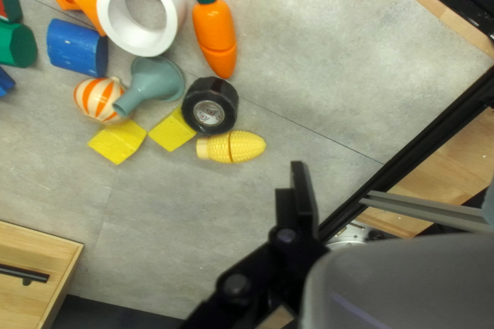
- Tell me if the black roll would slide into a 100 millimetres opening without touching the sides. Answer yes or no.
- Yes
- Find the distance between the black roll and the camera.
- 322 millimetres or so.
